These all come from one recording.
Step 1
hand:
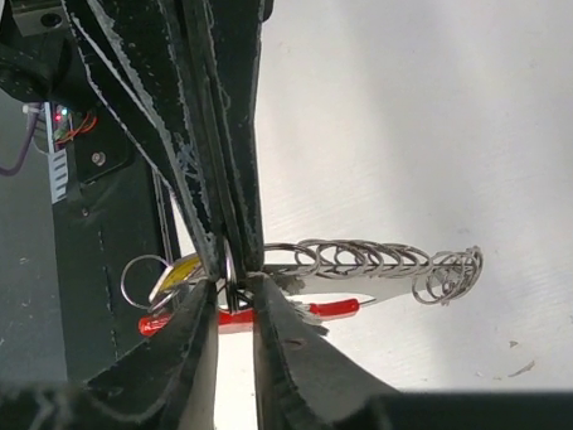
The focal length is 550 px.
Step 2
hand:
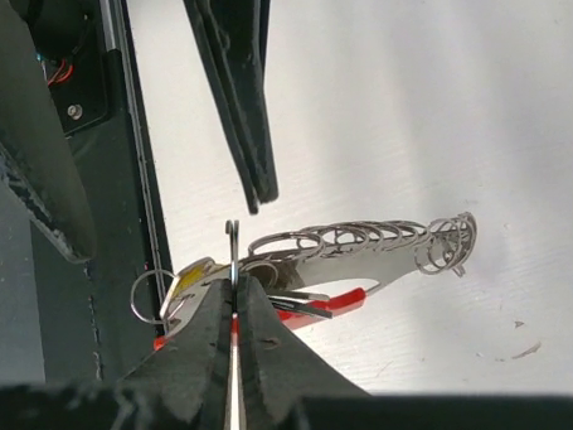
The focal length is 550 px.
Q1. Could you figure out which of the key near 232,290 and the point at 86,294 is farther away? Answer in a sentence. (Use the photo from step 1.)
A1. That would be the point at 86,294.

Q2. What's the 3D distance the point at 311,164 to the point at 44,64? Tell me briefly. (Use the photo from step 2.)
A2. 11.6 inches

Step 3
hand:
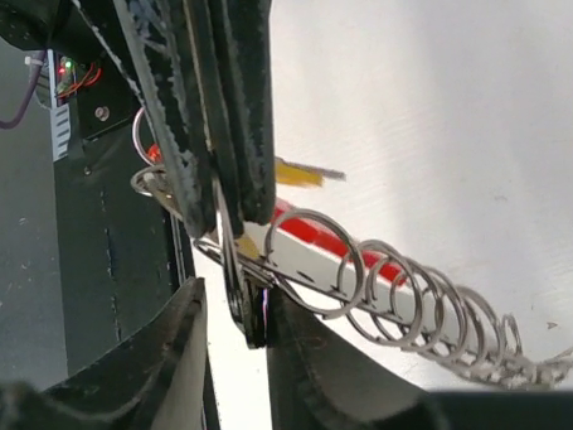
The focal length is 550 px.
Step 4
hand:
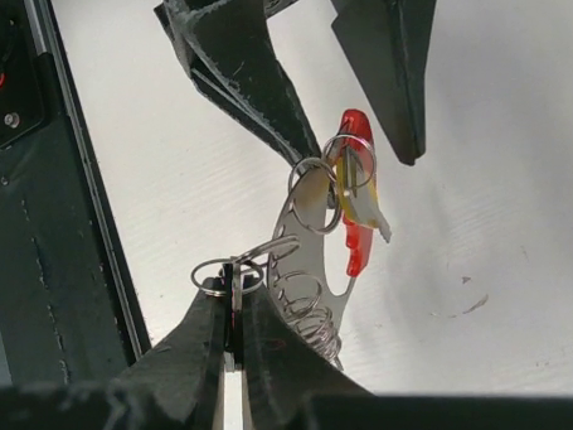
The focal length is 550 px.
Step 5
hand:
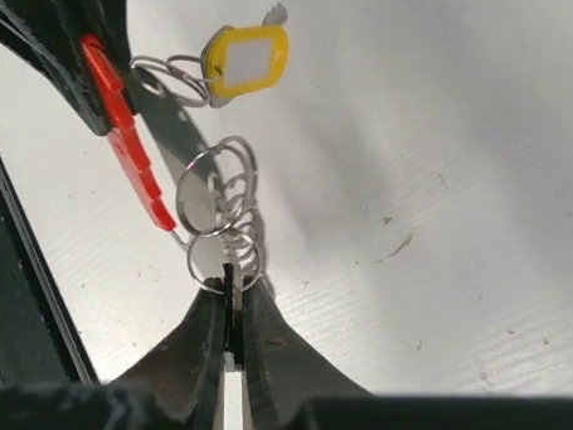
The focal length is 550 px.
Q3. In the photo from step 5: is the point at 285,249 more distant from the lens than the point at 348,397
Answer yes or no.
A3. yes

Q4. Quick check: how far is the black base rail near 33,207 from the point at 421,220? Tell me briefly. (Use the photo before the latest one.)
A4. About 13.1 inches, straight-line.

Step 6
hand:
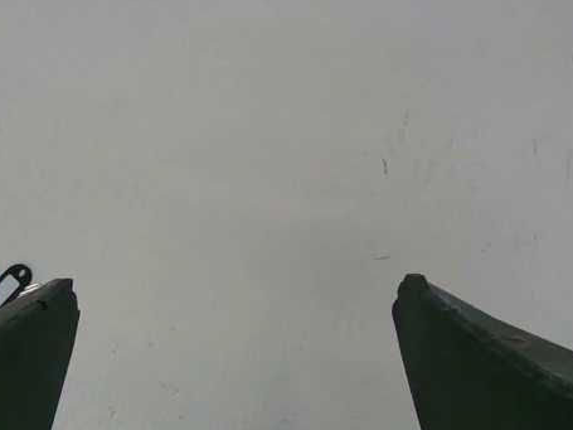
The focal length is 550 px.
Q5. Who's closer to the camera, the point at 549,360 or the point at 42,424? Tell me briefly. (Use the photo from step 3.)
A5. Looks like the point at 42,424.

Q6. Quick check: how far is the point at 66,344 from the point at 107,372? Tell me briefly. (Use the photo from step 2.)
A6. About 2.1 inches.

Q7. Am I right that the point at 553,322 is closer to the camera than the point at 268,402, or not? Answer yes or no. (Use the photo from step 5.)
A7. no

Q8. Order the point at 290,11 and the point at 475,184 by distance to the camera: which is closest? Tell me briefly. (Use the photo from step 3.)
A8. The point at 475,184, by the look of it.

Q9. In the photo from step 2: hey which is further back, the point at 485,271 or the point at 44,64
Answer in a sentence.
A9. It's the point at 44,64.

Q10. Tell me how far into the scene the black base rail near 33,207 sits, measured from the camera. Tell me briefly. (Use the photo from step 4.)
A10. Looks like 18.4 inches.

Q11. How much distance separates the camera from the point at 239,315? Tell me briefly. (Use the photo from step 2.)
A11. About 4.4 inches from the camera.

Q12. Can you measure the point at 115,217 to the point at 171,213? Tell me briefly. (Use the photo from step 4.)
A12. 2.1 inches

